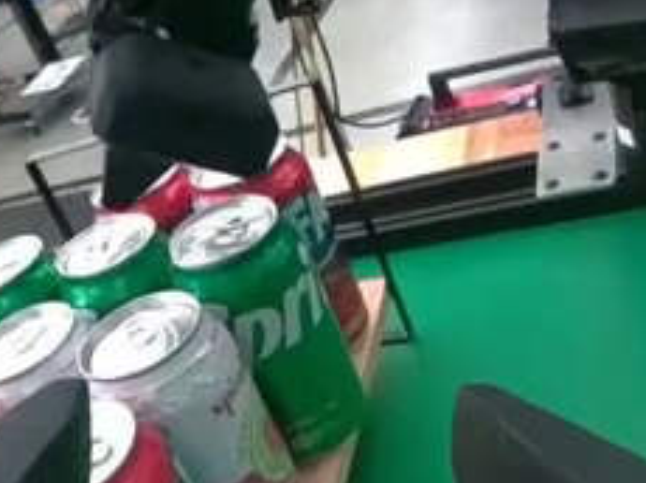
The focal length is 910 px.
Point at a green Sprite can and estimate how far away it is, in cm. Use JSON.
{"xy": [116, 256], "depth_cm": 43.4}
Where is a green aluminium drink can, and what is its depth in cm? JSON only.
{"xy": [242, 265], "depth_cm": 39.2}
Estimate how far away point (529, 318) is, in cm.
53.4
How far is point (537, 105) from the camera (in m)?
0.726
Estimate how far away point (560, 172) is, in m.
0.610
